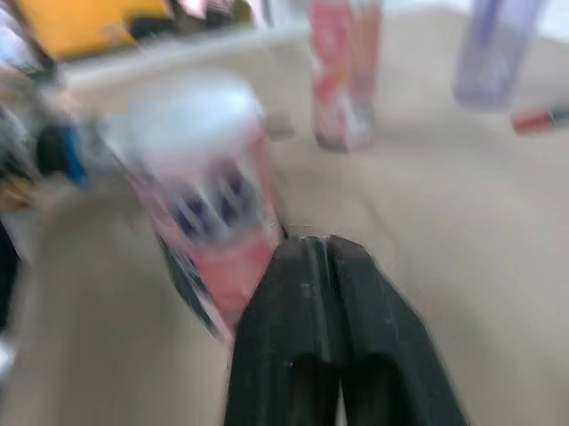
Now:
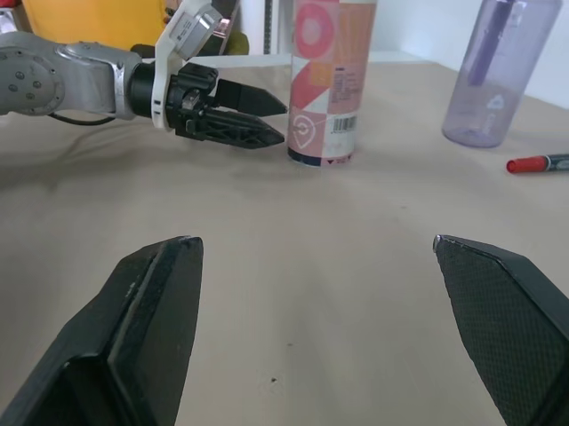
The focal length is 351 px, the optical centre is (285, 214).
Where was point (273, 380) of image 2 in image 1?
hidden
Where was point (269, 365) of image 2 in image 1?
hidden
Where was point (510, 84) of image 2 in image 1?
out of view
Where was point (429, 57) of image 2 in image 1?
out of view
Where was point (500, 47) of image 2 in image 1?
out of view
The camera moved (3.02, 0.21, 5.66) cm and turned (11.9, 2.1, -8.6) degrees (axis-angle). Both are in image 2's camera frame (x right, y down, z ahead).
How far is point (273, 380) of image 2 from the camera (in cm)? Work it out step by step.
Match in image 1: hidden, so can't triangulate
Depth ≈ 15.3 cm
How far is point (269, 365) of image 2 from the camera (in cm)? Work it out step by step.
Match in image 1: hidden, so can't triangulate
Depth ≈ 15.9 cm
